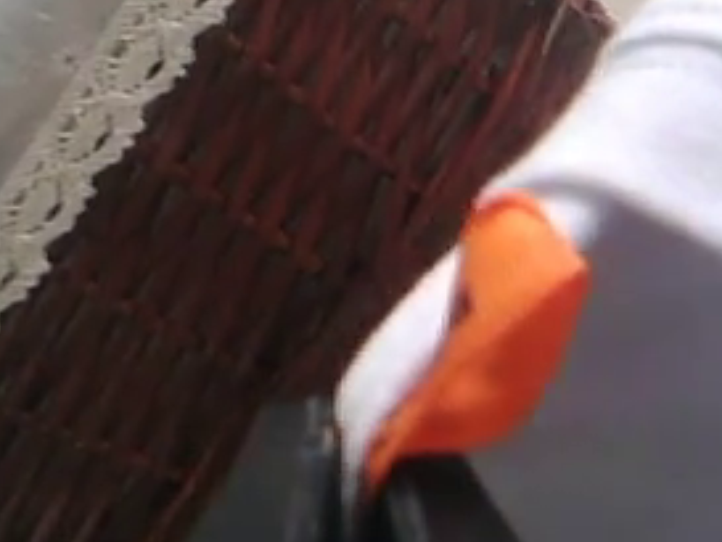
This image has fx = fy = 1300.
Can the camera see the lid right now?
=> no
Can the camera see the dark brown wicker basket right now?
=> yes
